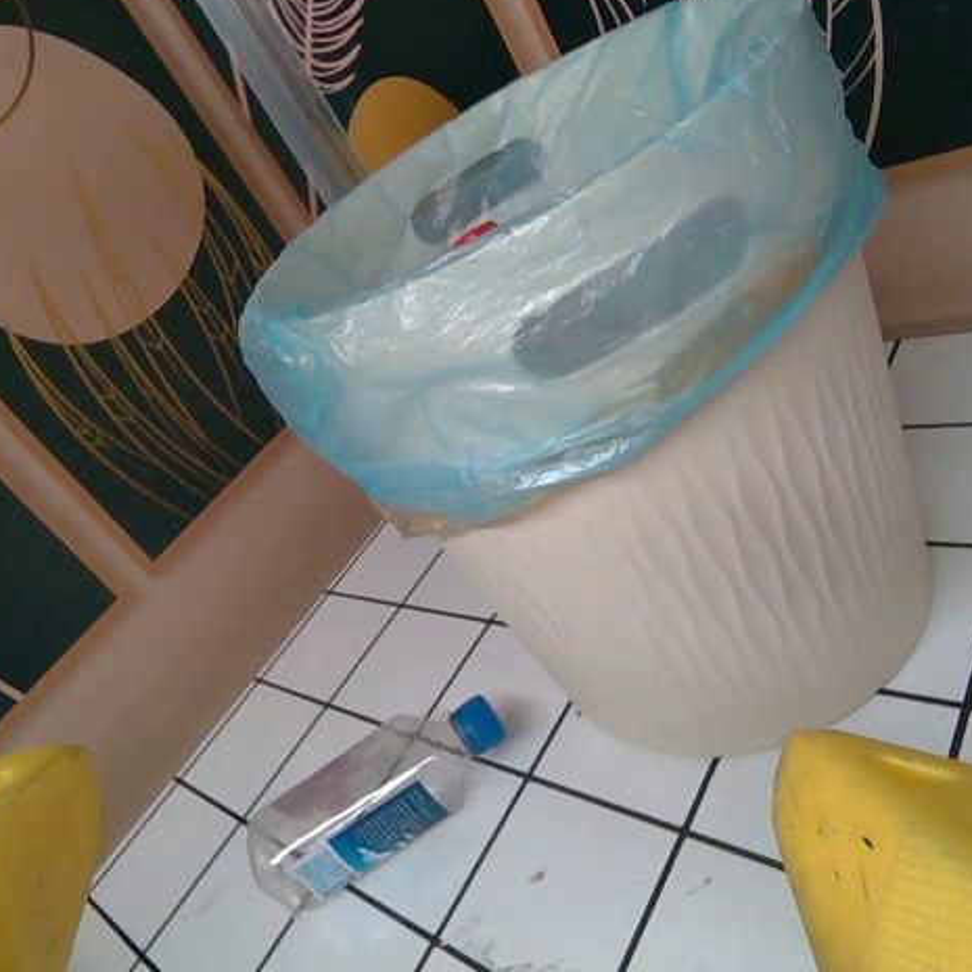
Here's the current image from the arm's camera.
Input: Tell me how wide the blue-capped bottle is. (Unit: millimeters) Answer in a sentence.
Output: To grasp the blue-capped bottle, the gripper must open about 63 mm.
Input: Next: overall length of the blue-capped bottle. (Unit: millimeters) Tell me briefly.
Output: Lengthwise, the blue-capped bottle comes in at around 163 mm.
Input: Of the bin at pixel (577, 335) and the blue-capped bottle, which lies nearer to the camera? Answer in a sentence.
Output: When the bin at pixel (577, 335) and the blue-capped bottle are compared by distance to the camera, the closer is the bin.
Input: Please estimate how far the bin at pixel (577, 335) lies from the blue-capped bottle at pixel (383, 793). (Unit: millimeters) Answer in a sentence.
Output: The actual distance between the bin at pixel (577, 335) and the blue-capped bottle at pixel (383, 793) is close to 305 mm.
